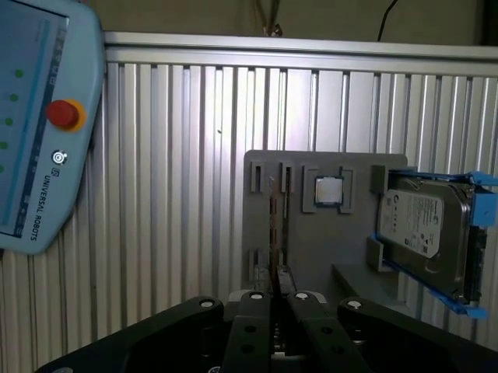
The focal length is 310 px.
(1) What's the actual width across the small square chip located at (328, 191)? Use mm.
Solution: 33 millimetres
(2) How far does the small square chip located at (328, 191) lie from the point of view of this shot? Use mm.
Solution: 373 millimetres
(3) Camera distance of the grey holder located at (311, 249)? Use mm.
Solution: 392 millimetres
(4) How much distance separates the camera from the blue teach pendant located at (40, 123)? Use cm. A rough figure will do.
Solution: 35 centimetres
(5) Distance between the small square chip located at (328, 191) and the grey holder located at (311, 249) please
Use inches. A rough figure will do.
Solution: 3 inches
